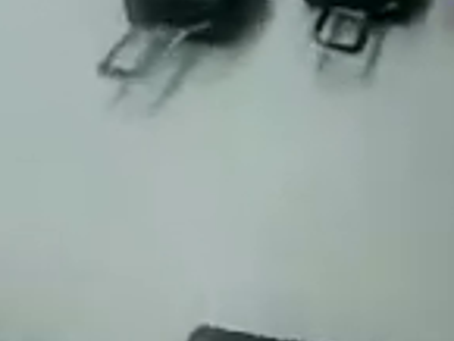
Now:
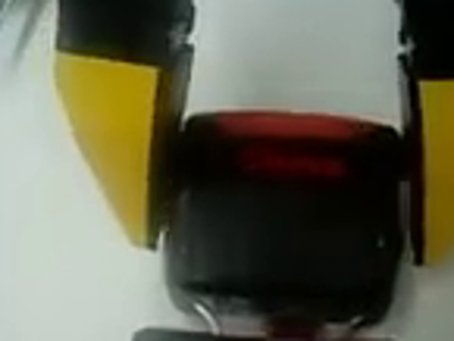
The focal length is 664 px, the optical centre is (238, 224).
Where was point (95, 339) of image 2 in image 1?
[178, 338]
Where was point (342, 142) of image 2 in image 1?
moved
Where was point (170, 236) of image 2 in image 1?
moved
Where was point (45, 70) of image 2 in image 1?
[182, 113]
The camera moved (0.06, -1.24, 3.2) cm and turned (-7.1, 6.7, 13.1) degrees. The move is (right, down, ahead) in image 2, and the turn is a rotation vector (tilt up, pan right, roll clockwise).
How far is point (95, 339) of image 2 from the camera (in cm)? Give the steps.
Same point in image 1: (178, 338)
Lens distortion: small
Corrected for the turn = (178, 338) rotated by (7.1, -6.7, -13.1) degrees = (119, 276)
Shift in y = 276 - 339 = -63 px
Pixels from centre = 276 - 224 = 52 px
Depth = (focal length * move down - pixels from centre * move ahead) / shift = (664 * (-1.24) - 52 * 3.2) / (-63) = (-823.36 - 166.4) / (-63) = -989.76 / (-63) = 15.7 cm
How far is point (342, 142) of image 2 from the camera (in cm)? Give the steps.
Same point in image 1: it moved, so can't triangulate
Depth by eye ≈ 13.9 cm
